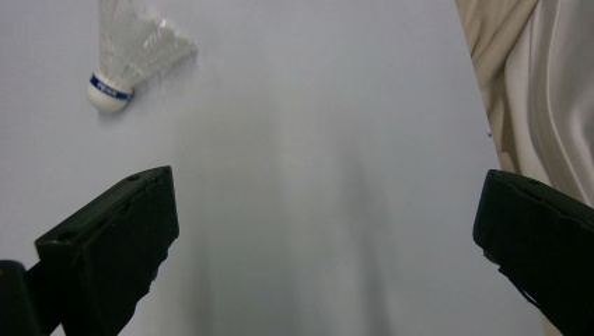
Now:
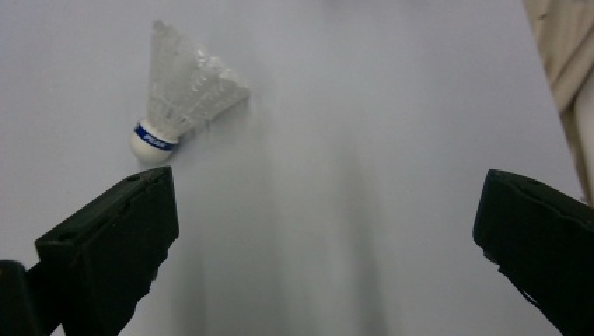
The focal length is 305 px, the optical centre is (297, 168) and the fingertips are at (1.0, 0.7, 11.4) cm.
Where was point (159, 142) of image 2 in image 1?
[110, 90]
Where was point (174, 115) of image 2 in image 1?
[129, 69]
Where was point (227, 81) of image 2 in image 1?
[180, 39]
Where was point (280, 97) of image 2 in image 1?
[225, 53]
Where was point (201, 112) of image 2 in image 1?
[154, 67]
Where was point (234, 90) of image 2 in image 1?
[186, 47]
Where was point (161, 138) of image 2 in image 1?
[113, 86]
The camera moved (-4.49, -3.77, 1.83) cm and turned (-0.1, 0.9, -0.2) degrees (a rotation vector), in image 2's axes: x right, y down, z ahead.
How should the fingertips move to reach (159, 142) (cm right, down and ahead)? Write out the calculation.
In image 1: (110, 90)
Lens distortion: small
Without the rotation = (110, 90) rotated by (0.1, -0.9, 0.2) degrees = (104, 88)
Disparity in x = 104 − 159 = -55 px
Pixels from centre = 104 − 297 = -193 px
Depth = (focal length × move right − pixels from centre × move ahead) / disparity = (305 × (-4.49) − (-193) × 1.83) / (-55) = (-1369.45 − (-353.19)) / (-55) = -1016.26 / (-55) = 18.5 cm
Right of the camera = (x − centre x) × depth / focal length = (159 − 297) × 18.5 / 305 = -8.4 cm
Down from the camera = (y − centre y) × depth / focal length = (142 − 168) × 18.5 / 305 = -1.6 cm
From the fingertips = (right, down, depth) − fingertips = (-8.4, -1.6, 18.5) − (1.0, 0.7, 11.4) = (-9.4, -2.3, 7.1) cm
Between the fingers? no
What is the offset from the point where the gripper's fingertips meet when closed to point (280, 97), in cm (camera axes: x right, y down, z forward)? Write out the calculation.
In image 1: (225, 53)
Lens distortion: small
Without the rotation = (225, 53) rotated by (0.1, -0.9, 0.2) degrees = (220, 52)
Disparity in x = 220 − 280 = -60 px
Pixels from centre = 220 − 297 = -77 px
Depth = (focal length × move right − pixels from centre × move ahead) / disparity = (305 × (-4.49) − (-77) × 1.83) / (-60) = (-1369.45 − (-140.91)) / (-60) = -1228.54 / (-60) = 20.5 cm
Right of the camera = (x − centre x) × depth / focal length = (280 − 297) × 20.5 / 305 = -1.1 cm
Down from the camera = (y − centre y) × depth / focal length = (97 − 168) × 20.5 / 305 = -4.8 cm
From the fingertips = (right, down, depth) − fingertips = (-1.1, -4.8, 20.5) − (1.0, 0.7, 11.4) = (-2.1, -5.5, 9.1) cm
Between the fingers? no
